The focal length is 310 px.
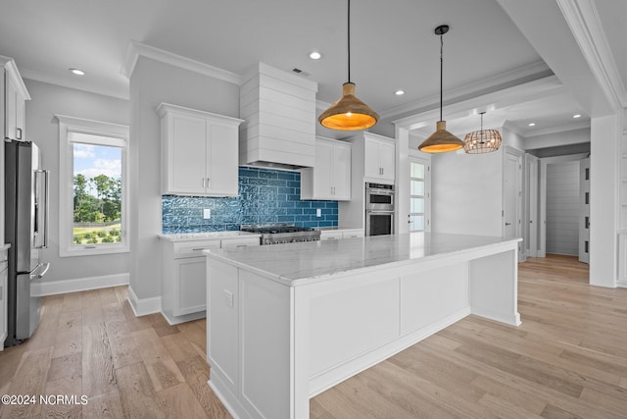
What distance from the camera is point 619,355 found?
8.01 feet

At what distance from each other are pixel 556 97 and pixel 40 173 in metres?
6.84

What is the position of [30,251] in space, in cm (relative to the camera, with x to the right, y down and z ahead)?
(-251, 37, 276)

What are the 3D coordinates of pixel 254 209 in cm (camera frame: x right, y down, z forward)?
(-82, 0, 429)

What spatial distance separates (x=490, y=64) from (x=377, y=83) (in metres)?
1.37

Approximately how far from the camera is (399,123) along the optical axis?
5316 millimetres

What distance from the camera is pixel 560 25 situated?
2.24 m

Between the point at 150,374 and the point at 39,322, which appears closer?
the point at 150,374

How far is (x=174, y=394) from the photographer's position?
1920mm

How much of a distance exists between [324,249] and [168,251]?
1.96 meters

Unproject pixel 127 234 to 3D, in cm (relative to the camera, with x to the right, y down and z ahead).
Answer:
(-281, 37, 470)

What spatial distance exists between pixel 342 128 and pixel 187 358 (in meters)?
2.16

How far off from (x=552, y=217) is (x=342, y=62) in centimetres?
762

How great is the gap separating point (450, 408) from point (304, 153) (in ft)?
10.6

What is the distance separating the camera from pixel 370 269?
61.6 inches

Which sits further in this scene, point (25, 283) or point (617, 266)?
point (617, 266)

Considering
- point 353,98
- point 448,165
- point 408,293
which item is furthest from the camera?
point 448,165

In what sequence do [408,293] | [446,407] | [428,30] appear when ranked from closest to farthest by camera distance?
[446,407], [408,293], [428,30]

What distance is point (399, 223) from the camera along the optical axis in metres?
5.39

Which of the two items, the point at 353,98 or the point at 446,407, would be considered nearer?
the point at 446,407

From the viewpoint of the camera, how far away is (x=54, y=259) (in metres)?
4.10

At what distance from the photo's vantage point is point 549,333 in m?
2.86

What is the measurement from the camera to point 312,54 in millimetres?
3512
